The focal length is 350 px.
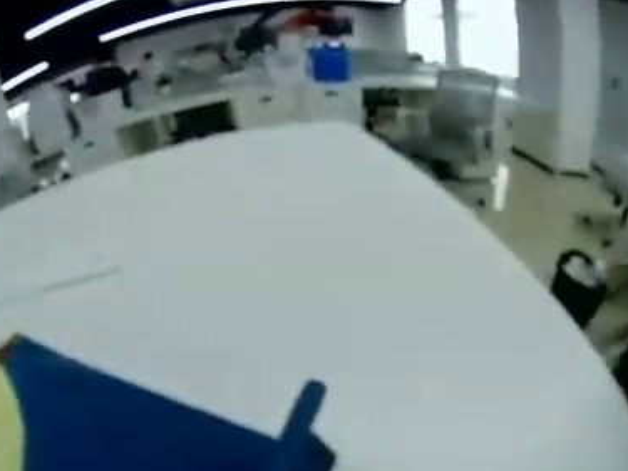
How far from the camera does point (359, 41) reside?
4.65 meters

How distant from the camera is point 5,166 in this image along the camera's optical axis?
1.81m

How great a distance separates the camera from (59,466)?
151mm

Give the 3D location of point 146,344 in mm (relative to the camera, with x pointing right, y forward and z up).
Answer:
(-142, 263, -89)

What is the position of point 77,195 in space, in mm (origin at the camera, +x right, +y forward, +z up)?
(-525, 676, 123)

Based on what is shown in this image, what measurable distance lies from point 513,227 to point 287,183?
83.59 inches

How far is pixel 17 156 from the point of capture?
5.964ft

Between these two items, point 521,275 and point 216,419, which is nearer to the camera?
point 216,419

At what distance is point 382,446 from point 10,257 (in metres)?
0.65

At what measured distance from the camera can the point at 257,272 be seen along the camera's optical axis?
343 millimetres

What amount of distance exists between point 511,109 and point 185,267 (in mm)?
3221

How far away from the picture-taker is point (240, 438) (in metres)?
0.18

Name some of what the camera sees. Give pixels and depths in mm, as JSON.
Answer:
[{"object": "blue sleeve", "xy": [136, 450], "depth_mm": 170}]

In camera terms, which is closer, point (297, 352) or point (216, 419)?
point (216, 419)

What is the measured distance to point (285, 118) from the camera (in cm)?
218.3

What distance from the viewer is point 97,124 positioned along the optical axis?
189.8 cm

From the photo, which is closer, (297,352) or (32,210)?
(297,352)

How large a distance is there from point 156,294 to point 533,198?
302.3cm
